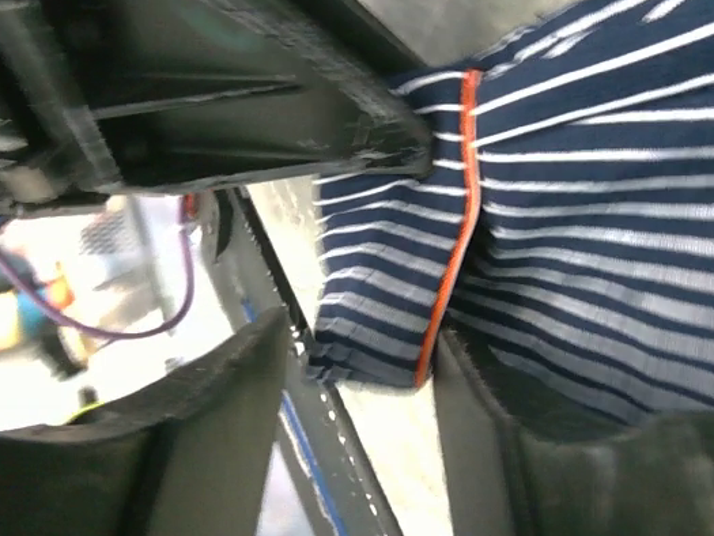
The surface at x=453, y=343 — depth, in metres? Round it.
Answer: 0.11
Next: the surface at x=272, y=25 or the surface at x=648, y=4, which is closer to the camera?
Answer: surface at x=648, y=4
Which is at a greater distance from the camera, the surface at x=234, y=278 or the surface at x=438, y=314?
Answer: surface at x=234, y=278
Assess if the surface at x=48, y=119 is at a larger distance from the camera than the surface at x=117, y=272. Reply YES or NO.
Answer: NO
